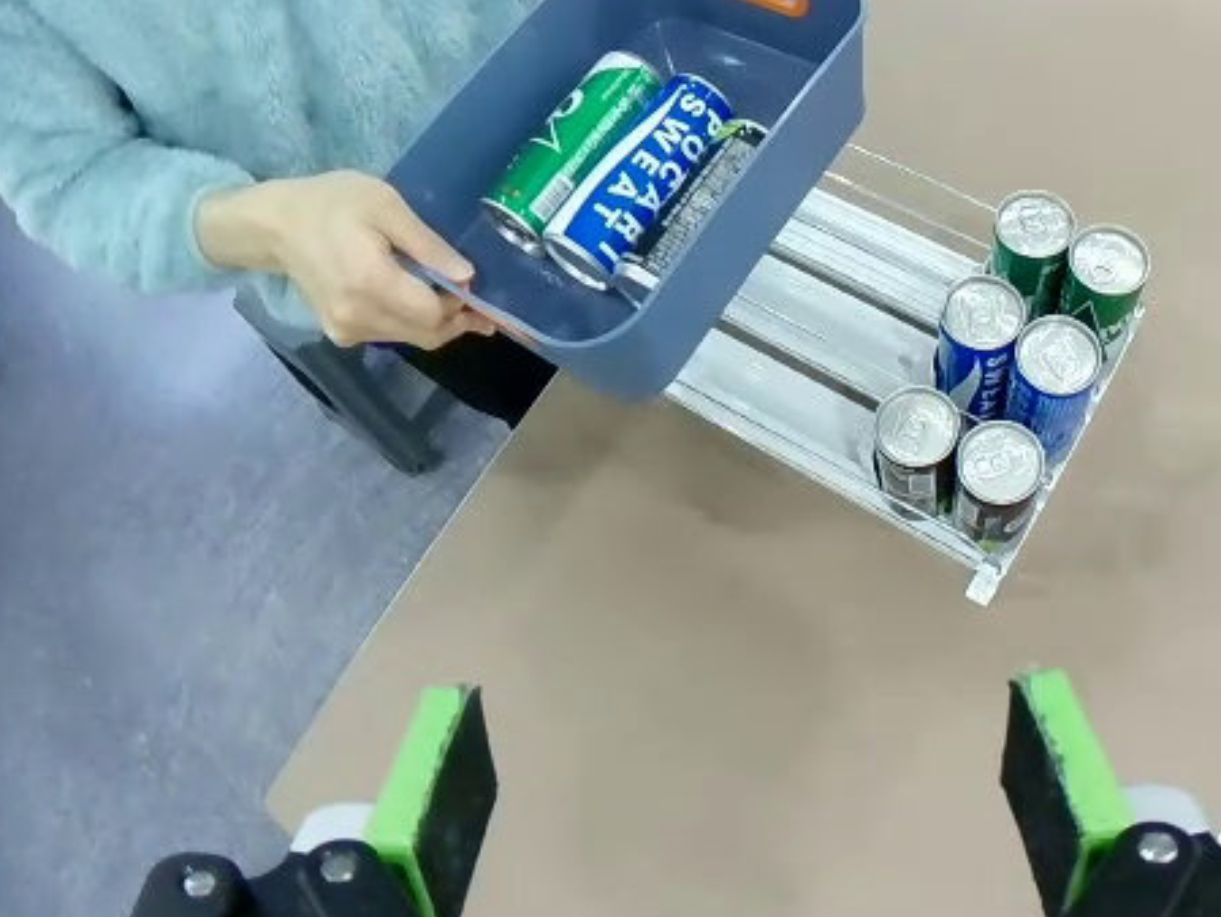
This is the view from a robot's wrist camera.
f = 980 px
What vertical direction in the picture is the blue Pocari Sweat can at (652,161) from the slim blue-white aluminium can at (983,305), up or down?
Up.
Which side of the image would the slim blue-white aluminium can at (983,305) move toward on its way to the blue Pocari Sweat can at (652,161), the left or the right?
Left.
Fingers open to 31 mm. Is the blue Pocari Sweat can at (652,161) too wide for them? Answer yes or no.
Yes.
